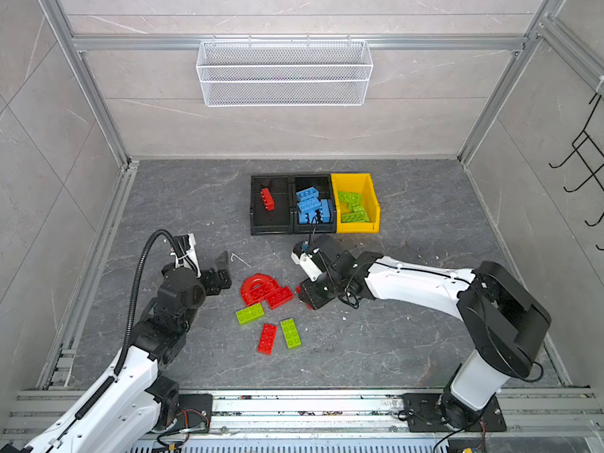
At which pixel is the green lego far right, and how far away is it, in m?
(351, 200), 1.094 m
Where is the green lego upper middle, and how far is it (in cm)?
(356, 214), 105.5 cm
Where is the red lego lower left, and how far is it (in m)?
(267, 338), 0.835 m
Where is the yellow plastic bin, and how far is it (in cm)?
(357, 202), 110.6 cm
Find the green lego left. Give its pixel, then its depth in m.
(251, 313), 0.874 m
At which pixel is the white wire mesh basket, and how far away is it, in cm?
(224, 79), 95.6 cm
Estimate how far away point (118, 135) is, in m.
1.184
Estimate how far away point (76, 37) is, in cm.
92.6
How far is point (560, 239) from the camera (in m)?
0.861
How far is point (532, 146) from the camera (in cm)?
96.2
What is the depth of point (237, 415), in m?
0.763
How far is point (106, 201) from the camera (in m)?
1.187
